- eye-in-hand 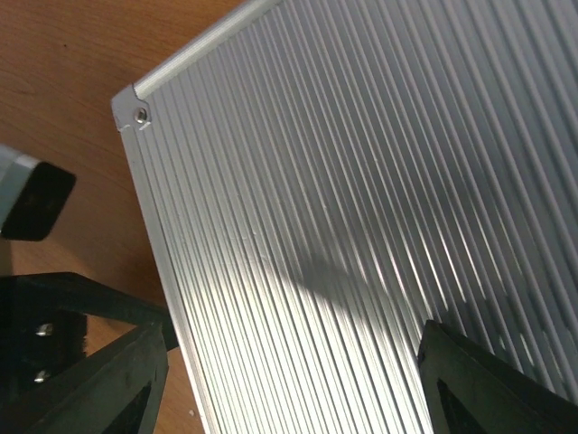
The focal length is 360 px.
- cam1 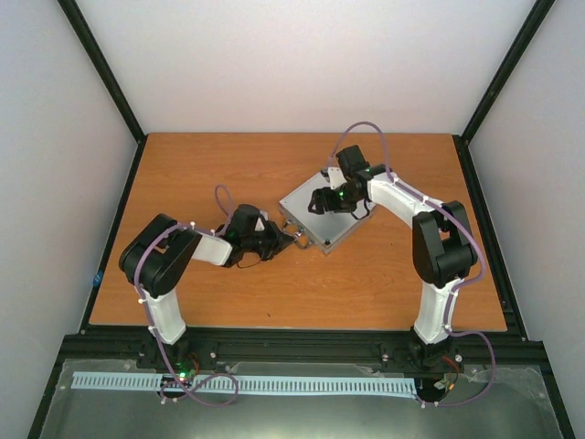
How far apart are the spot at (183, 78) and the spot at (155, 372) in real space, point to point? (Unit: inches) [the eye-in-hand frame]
4.1 in
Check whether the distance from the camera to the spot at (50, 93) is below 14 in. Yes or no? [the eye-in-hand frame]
yes
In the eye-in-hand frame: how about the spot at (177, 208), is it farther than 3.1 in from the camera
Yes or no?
yes
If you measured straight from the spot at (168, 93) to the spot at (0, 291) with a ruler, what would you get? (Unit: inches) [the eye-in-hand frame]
4.6 in
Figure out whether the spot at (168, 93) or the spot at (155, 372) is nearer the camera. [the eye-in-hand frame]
the spot at (155, 372)
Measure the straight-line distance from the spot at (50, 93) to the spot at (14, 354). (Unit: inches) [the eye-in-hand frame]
7.9 in
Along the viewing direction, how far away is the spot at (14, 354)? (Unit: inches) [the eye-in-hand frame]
6.2 in
